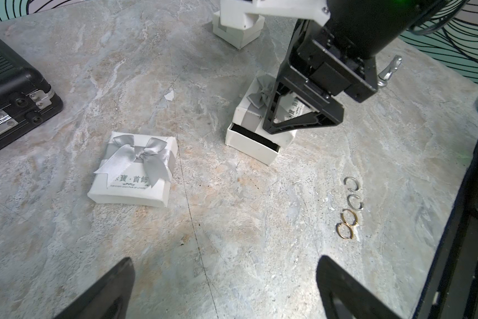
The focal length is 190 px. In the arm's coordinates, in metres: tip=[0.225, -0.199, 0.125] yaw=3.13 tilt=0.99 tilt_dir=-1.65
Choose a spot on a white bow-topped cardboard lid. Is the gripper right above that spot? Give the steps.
White bow-topped cardboard lid: pixel (248, 113)
Where the gripper would land: (215, 265)
Offset right in the picture: about 0.034 m
Offset up in the picture: about 0.151 m
Picture right, in the arm's axes = (cos(yaw), sin(yaw)) = (cos(3.13), sin(3.13)) = (-1.000, 0.012)
Picture up, in the arm's axes = (-sin(yaw), cos(yaw)) = (-0.012, -1.000)
Move = offset right * picture right + offset up * picture up = 0.034 * (-1.000, 0.012) + 0.151 * (-0.012, -1.000) = (-0.036, -0.151) m
New position = tip + move = (0.225, -0.199) + (-0.036, -0.151) = (0.189, -0.350) m
Length of the move = sqrt((-0.036)^2 + (-0.151)^2) = 0.155 m
Lined up (within 0.02 m)? 0.155 >= 0.02, so no
